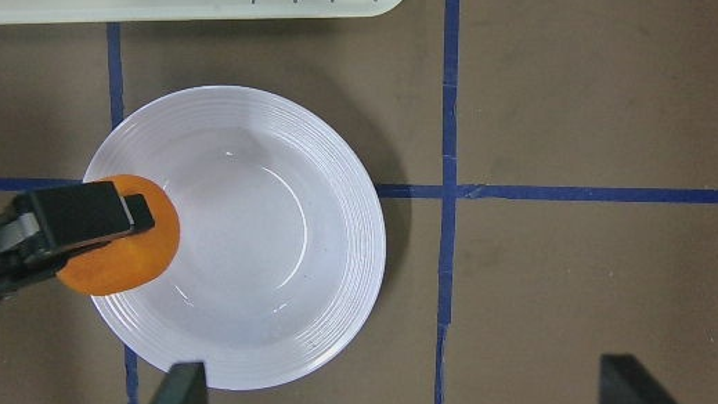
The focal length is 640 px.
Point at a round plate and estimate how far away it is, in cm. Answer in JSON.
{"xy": [267, 289], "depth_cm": 48.6}
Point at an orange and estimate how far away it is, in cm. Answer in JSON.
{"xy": [129, 262], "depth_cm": 36.3}
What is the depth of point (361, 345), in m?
0.495
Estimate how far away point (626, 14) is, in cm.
43.5
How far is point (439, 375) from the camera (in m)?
0.493
